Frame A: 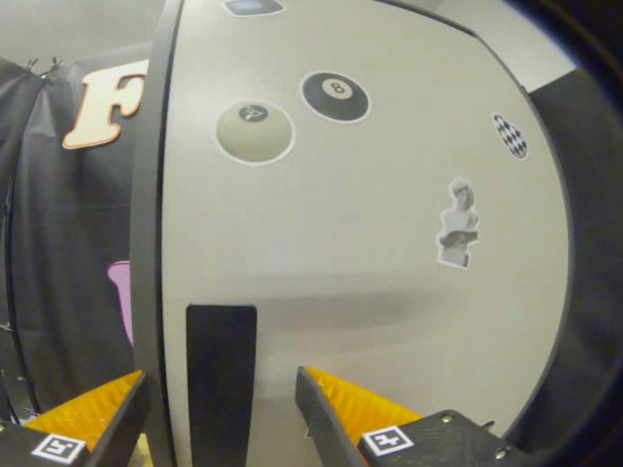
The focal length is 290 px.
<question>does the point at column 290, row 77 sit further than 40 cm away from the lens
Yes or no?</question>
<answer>No</answer>
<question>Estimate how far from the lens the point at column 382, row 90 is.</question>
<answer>19.3 cm</answer>
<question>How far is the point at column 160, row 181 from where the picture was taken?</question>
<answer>14.4 cm</answer>
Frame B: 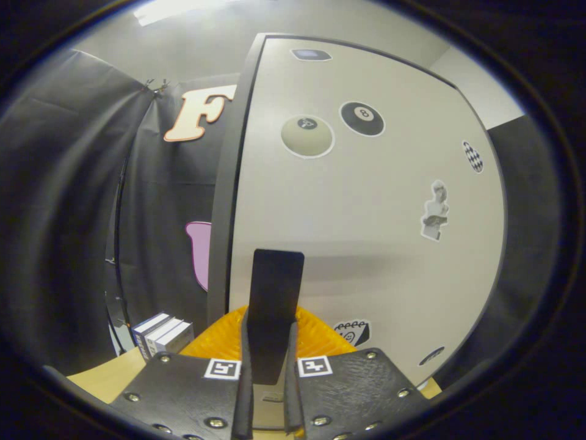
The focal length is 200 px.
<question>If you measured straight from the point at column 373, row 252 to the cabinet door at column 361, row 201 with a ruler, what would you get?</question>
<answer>4.9 cm</answer>
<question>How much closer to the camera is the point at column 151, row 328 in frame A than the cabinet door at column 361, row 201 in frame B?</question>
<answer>3.1 cm</answer>
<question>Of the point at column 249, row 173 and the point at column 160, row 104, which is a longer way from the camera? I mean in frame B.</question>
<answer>The point at column 160, row 104</answer>
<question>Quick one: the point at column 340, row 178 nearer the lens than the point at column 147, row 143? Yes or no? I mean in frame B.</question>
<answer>Yes</answer>
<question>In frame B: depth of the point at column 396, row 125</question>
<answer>17.0 cm</answer>
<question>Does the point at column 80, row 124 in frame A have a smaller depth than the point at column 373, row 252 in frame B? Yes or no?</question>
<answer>No</answer>
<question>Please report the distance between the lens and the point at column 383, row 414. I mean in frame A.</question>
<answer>9.4 cm</answer>
